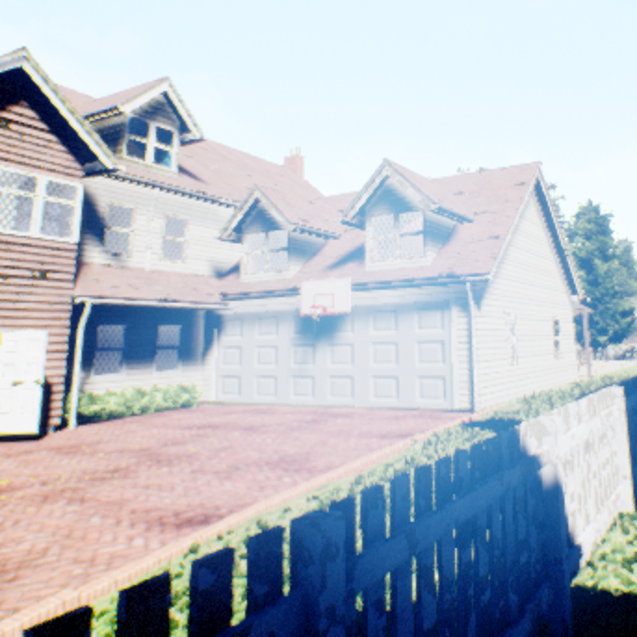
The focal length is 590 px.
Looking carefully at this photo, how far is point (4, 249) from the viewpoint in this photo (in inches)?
604

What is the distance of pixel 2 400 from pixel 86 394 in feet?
8.23

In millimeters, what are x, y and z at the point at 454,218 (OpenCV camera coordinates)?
(4034, -3004, 16976)

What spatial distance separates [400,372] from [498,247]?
441cm

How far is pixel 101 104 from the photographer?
20193 mm

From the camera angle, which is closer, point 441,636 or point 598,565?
point 441,636

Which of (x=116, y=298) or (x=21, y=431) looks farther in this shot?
(x=116, y=298)

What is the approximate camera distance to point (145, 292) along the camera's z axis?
727 inches

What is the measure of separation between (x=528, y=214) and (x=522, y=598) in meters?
17.7

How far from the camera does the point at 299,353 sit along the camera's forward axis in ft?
62.5

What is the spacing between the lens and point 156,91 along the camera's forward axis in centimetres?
1950

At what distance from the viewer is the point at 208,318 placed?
2145cm

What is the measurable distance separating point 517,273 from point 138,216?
11990 millimetres

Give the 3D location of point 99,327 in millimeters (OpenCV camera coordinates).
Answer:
(-6158, 47, 19043)

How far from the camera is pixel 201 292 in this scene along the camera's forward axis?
66.5ft

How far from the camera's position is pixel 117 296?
17.5m

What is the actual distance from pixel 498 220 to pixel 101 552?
44.1 ft

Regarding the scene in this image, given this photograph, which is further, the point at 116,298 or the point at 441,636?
the point at 116,298

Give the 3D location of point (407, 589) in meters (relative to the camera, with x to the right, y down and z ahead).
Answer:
(0.39, 1.07, 2.59)

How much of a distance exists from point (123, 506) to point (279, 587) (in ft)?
25.2

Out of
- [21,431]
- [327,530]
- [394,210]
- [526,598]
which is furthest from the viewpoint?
[394,210]

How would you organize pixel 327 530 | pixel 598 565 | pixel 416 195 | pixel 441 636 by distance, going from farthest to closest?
pixel 416 195, pixel 598 565, pixel 441 636, pixel 327 530

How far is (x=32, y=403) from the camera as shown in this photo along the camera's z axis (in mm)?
15086
